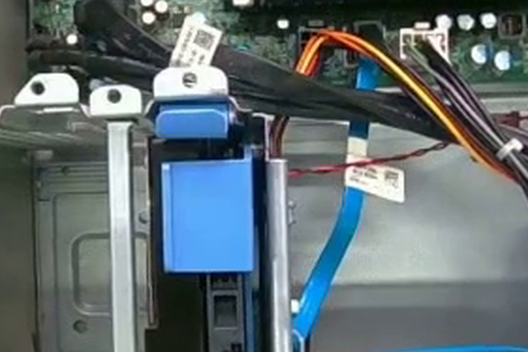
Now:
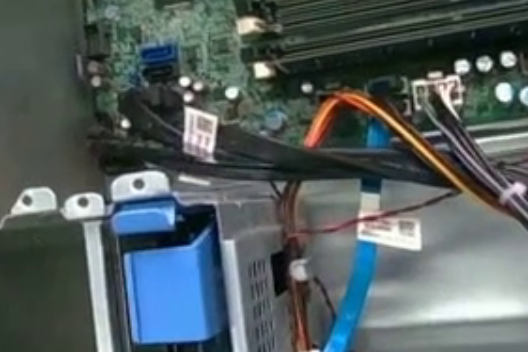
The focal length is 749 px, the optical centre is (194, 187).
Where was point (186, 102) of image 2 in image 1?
[148, 22]
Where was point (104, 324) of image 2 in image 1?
[123, 245]
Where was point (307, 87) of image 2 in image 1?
[283, 23]
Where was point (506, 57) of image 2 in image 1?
[486, 18]
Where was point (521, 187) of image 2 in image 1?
[518, 144]
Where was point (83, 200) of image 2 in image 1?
[114, 93]
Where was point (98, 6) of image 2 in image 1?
out of view
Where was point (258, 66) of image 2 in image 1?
out of view
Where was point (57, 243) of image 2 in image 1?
out of view
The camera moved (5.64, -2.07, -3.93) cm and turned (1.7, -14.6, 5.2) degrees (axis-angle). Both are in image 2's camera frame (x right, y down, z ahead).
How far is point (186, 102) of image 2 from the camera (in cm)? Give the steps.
In image 1: (148, 22)
Lens distortion: small
Corrected for the turn = (148, 22) rotated by (-1.7, 14.6, -5.2) degrees = (326, 39)
Parallax in x = 326 - 186 = 140 px
Pixels from centre = 326 - 194 = 132 px
Depth = (focal length * move right - pixels from centre * move ahead) / parallax = (749 * 5.64 - 132 * (-3.93)) / 140 = (4224.36 - (-518.76)) / 140 = 4743.12 / 140 = 33.9 cm
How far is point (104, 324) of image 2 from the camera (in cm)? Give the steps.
In image 1: (123, 245)
Lens distortion: small
Corrected for the turn = (123, 245) rotated by (-1.7, 14.6, -5.2) degrees = (322, 266)
Parallax in x = 322 - 104 = 218 px
Pixels from centre = 322 - 194 = 128 px
Depth = (focal length * move right - pixels from centre * move ahead) / parallax = (749 * 5.64 - 128 * (-3.93)) / 218 = (4224.36 - (-503.04)) / 218 = 4727.4 / 218 = 21.7 cm
